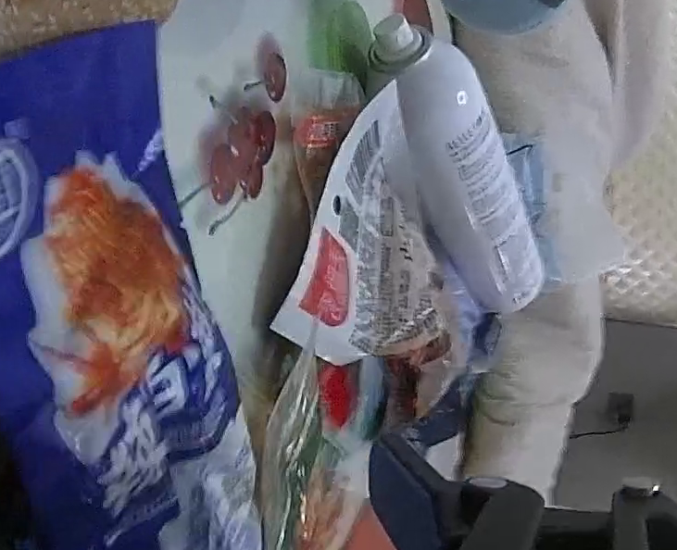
What is the depth value of the white spray bottle located at (469, 168) in cm? Use a full sentence. From the look of it, the white spray bottle located at (469, 168) is 35.3 cm from the camera.
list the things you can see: A white spray can, a blue food package, a bottle with an orange-red label, a white printed sheet or packet with a red patch, clear plastic packaging, a cherry-print cover, beige fabric and a dark gripper.
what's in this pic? A sideways view of a cluttered surface with a cherry-print cover, holding a white spray can, a big blue food package and assorted plastic packaging, with the dark gripper at the bottom edge.
Distance from the spot at (526, 404) to the white spray bottle located at (469, 168) in cm? Use a full sentence. The distance from the white spray bottle located at (469, 168) to the spot at (526, 404) is 43.1 cm.
